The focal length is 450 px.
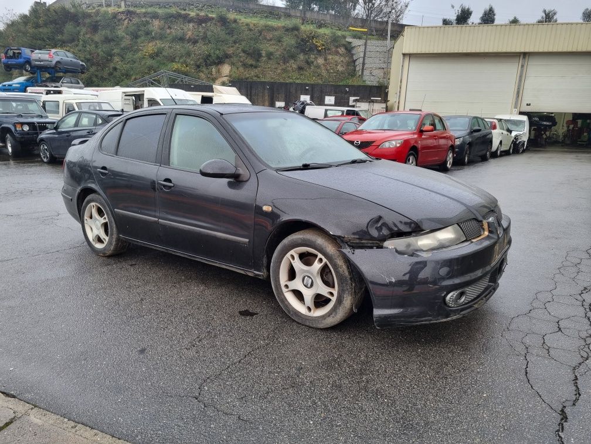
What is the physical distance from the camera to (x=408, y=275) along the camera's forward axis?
9.38 feet

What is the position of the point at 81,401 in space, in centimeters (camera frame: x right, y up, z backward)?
(-121, -101, -252)

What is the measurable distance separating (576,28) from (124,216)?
26621 millimetres

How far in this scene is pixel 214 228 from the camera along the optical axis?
12.2ft

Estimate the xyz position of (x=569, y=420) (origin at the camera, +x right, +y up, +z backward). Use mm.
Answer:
(1421, -1031, -2326)

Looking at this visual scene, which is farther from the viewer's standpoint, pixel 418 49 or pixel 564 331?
pixel 418 49

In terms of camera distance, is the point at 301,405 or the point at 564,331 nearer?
the point at 301,405

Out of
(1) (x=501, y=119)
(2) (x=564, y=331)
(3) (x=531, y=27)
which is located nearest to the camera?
(2) (x=564, y=331)

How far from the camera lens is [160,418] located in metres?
2.38

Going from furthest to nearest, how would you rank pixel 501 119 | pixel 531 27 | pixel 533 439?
1. pixel 531 27
2. pixel 501 119
3. pixel 533 439

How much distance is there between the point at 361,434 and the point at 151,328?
5.98 ft

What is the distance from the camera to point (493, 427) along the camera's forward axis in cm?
229

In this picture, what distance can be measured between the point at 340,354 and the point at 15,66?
33449 millimetres

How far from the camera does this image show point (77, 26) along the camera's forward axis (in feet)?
161

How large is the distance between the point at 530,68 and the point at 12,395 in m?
28.1

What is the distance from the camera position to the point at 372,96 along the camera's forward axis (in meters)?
35.4

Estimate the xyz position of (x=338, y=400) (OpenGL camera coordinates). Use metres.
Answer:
(0.24, -1.01, -2.53)

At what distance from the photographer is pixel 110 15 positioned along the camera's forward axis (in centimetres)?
5025

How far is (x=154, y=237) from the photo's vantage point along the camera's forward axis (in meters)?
4.26

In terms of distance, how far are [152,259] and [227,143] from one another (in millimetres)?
1838

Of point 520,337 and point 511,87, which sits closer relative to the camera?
point 520,337

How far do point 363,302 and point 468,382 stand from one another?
1.18 m

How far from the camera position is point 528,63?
80.8 feet
